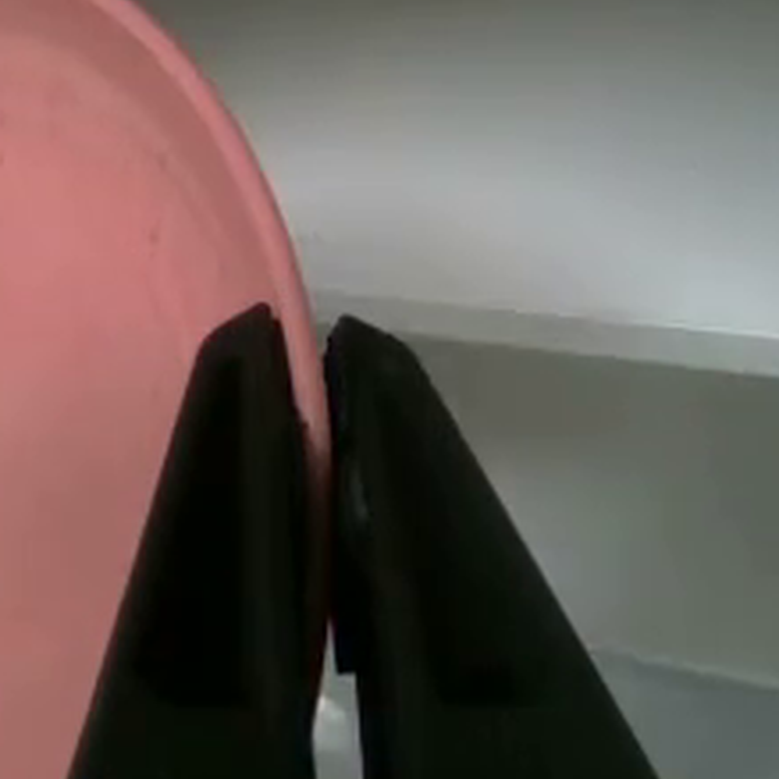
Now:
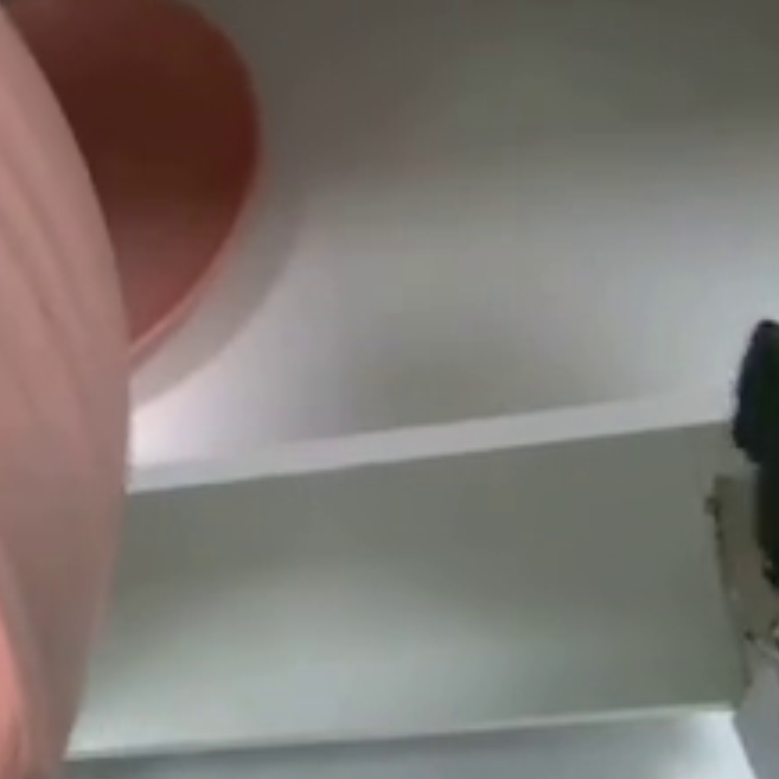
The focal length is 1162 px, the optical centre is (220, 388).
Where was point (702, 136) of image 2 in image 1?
out of view
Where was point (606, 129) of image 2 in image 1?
out of view
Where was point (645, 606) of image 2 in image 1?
out of view
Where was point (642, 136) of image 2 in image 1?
out of view
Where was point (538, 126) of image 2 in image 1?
out of view
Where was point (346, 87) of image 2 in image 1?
out of view
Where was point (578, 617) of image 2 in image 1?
out of view
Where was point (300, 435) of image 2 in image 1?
out of view
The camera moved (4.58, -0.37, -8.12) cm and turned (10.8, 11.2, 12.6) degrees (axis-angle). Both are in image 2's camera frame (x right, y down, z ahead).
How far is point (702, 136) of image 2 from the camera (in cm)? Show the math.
In image 1: out of view, so can't triangulate
Depth by eye ≈ 29.1 cm
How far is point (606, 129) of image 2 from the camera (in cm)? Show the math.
In image 1: out of view, so can't triangulate
Depth by eye ≈ 29.9 cm
